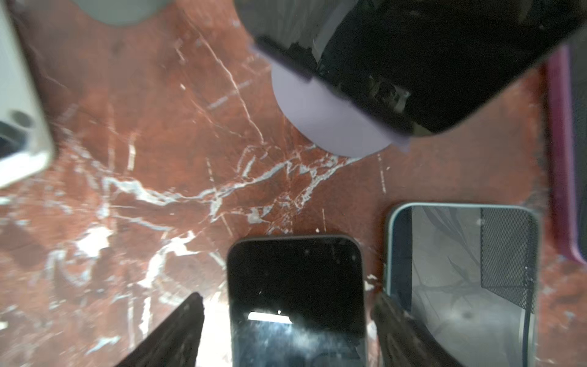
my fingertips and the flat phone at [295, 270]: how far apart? Looks like 16 mm.
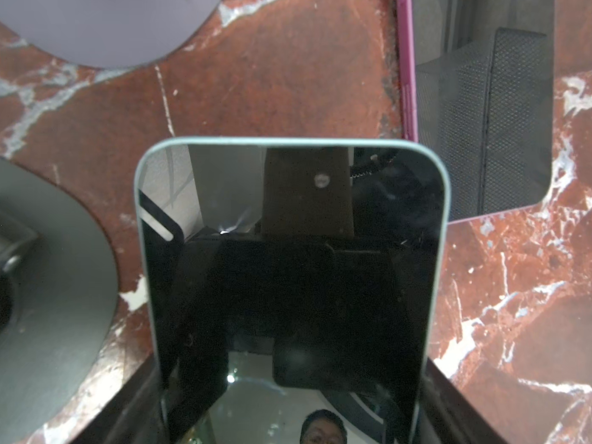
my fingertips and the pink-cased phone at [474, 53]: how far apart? Looks like 128 mm.
